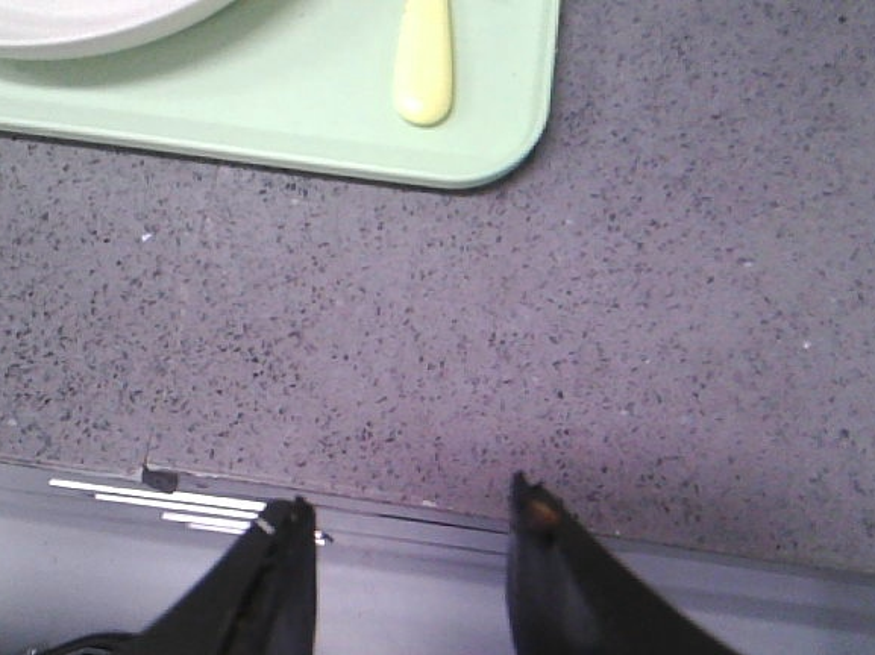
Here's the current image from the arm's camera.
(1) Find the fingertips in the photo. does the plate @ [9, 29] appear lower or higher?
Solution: higher
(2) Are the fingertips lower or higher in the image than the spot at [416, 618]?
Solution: higher
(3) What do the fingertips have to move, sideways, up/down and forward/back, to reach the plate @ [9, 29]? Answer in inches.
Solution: left: 6.3 / up: 3.3 / forward: 9.0
